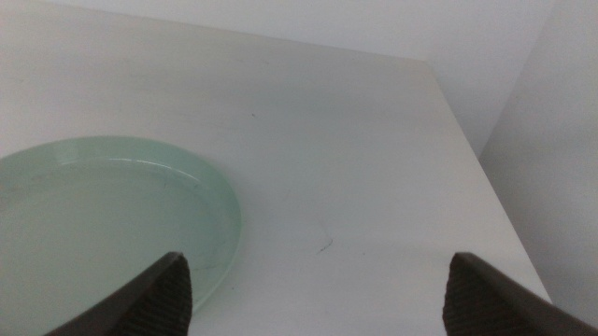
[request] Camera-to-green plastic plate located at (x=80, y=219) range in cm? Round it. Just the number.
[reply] 29
